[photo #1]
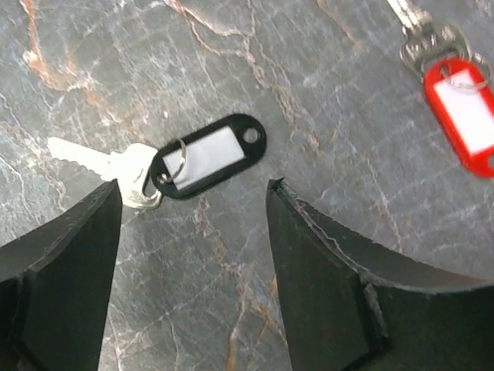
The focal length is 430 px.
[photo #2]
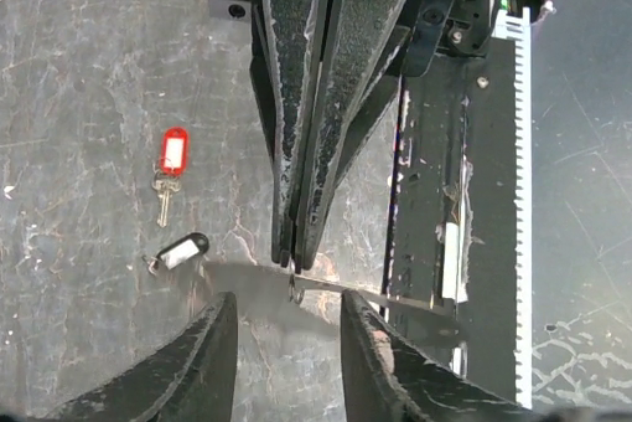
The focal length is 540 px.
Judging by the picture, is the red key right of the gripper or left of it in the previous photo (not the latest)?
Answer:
right
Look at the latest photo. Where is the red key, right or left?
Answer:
left
